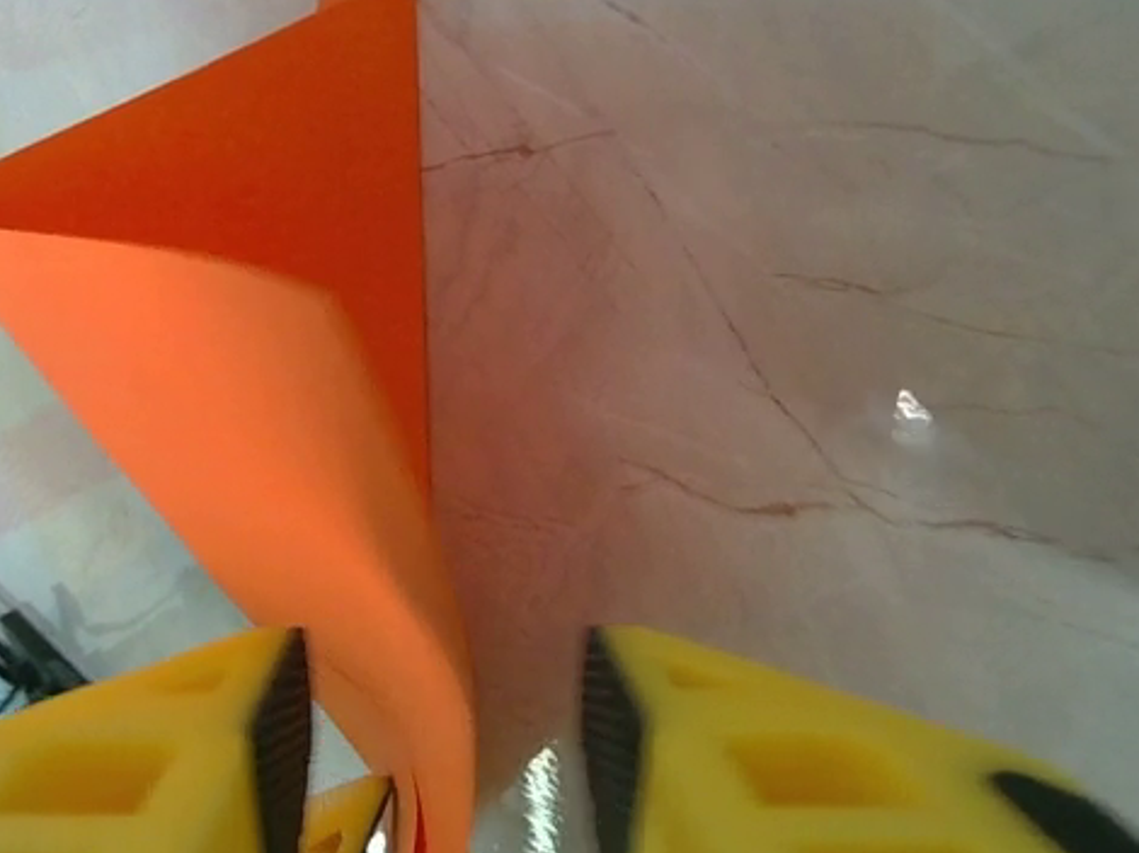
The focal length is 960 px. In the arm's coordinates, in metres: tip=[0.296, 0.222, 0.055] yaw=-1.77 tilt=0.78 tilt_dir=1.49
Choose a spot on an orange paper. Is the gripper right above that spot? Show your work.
Orange paper: pixel (243, 415)
Spot straight below the gripper: (696, 456)
Offset right in the image: about -0.061 m
Offset up in the image: about -0.010 m, after correcting for the viewing angle (in raw pixels, the point is above the landing spot)
Image right, in the arm's axes = (cos(yaw), sin(yaw)) = (cos(-1.77), sin(-1.77)) = (-0.198, -0.980)
Image up, in the arm's axes = (-sin(yaw), cos(yaw)) = (0.980, -0.198)
Move = offset right * image right + offset up * image up = -0.061 * (-0.198, -0.980) + (-0.010) * (0.980, -0.198) = (0.002, 0.062) m
Target = tip + move = (0.296, 0.222) + (0.002, 0.062) = (0.298, 0.284) m
Length of the move = sqrt(0.002^2 + 0.062^2) = 0.062 m
Lined up (within 0.02 m)? 0.062 >= 0.02, so no
